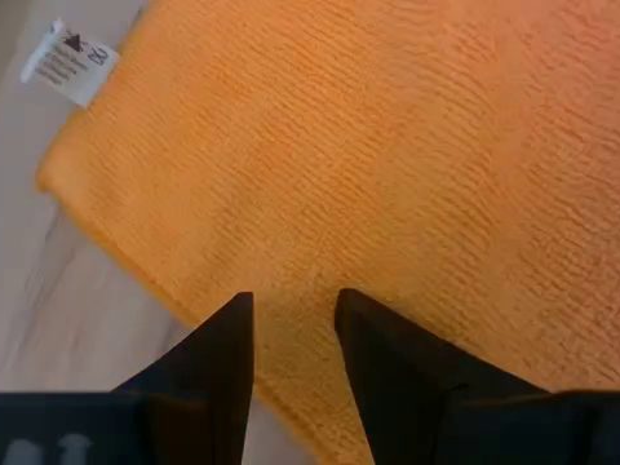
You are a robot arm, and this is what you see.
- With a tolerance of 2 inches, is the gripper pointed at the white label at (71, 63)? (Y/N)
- N
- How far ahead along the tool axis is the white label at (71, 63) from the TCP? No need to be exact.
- 4 centimetres more.
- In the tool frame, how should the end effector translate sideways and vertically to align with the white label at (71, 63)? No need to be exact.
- Go 7 centimetres to the left and 6 centimetres up.
